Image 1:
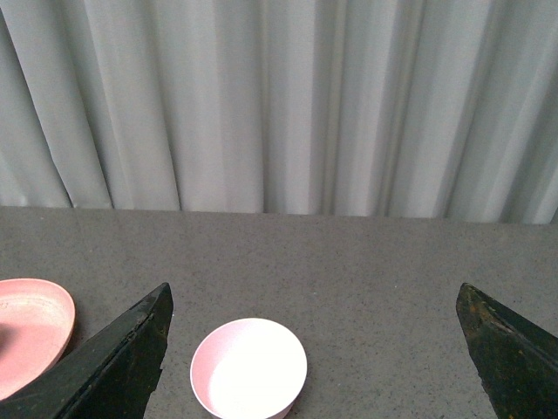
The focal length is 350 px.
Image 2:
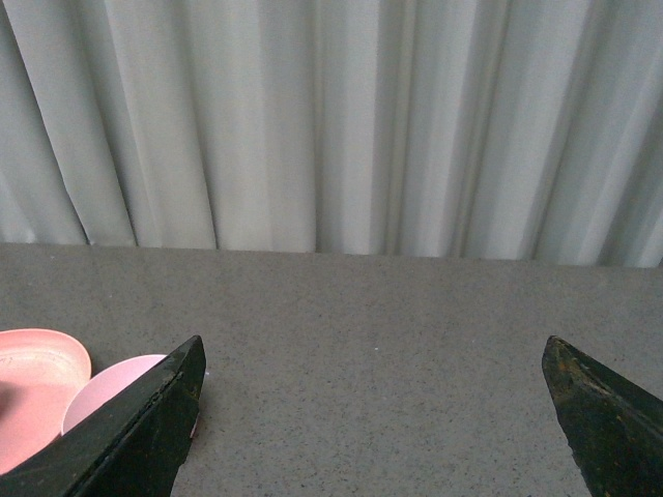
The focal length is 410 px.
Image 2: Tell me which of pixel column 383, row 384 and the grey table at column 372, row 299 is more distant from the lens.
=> grey table at column 372, row 299
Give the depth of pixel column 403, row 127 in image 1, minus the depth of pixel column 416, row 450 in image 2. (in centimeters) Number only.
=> 26.8
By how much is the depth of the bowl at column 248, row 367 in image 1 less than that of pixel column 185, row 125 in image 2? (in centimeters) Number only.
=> 19.3
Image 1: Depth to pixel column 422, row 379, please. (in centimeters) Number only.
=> 39.6
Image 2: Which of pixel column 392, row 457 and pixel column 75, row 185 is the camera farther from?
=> pixel column 75, row 185
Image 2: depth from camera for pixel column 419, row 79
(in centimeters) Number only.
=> 60.3
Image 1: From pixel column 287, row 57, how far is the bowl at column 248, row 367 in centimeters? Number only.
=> 47.7
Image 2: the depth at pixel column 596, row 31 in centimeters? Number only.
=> 55.1
